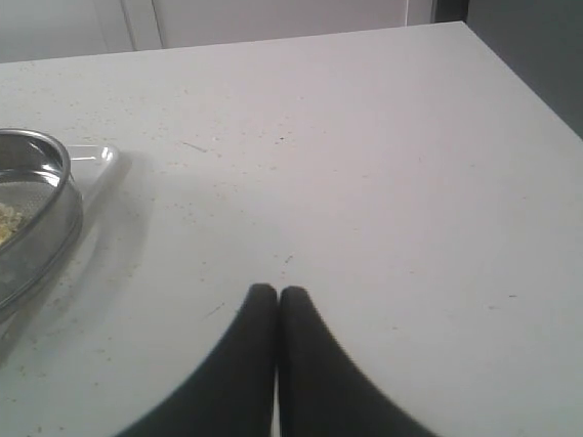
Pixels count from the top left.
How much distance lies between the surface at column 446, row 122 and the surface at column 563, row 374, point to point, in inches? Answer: roughly 10.6 inches
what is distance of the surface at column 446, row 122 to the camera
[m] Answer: 0.482 metres from the camera.
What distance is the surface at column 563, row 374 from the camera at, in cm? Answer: That's 27.6 centimetres.
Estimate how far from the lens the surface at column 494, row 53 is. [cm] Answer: Around 59.9 centimetres.
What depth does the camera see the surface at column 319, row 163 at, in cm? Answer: Estimated at 44.2 centimetres.
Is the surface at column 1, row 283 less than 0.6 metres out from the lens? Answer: Yes.
